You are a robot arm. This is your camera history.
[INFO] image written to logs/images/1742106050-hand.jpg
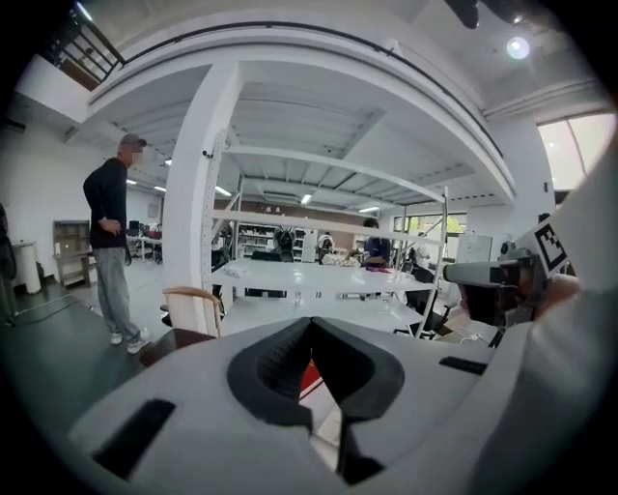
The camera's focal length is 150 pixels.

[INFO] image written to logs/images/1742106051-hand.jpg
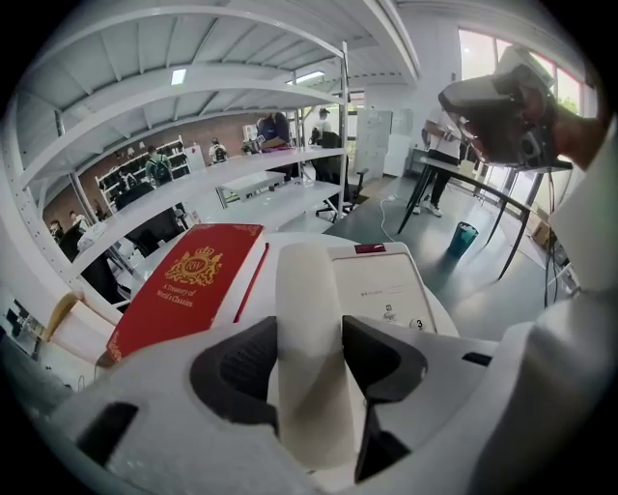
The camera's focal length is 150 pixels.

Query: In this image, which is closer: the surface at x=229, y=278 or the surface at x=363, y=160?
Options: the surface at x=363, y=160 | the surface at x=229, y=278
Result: the surface at x=229, y=278
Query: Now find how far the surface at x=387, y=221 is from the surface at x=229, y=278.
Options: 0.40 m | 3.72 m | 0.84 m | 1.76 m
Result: 1.76 m
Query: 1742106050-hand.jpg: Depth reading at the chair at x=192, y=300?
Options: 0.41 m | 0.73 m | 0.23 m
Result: 0.73 m
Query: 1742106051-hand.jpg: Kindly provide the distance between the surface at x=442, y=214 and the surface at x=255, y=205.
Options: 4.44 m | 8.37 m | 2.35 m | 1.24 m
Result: 2.35 m
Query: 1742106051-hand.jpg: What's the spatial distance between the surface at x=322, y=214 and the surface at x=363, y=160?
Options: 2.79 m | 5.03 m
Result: 2.79 m
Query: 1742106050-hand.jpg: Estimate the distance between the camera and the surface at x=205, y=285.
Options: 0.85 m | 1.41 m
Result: 0.85 m
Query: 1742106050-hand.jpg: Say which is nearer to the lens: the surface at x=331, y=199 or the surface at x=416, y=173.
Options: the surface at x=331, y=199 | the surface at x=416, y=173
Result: the surface at x=416, y=173
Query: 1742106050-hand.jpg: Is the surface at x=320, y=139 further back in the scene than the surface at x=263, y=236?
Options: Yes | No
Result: No
